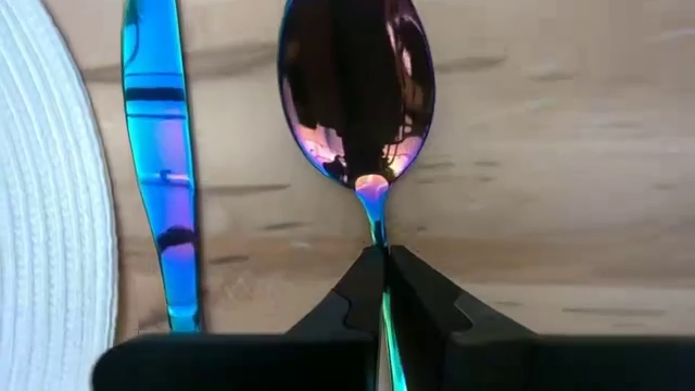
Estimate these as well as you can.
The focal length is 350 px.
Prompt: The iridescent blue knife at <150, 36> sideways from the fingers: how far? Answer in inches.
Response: Left by 2.7 inches

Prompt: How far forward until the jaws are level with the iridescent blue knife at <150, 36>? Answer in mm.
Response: 18 millimetres

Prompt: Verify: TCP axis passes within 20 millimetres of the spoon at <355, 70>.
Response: No

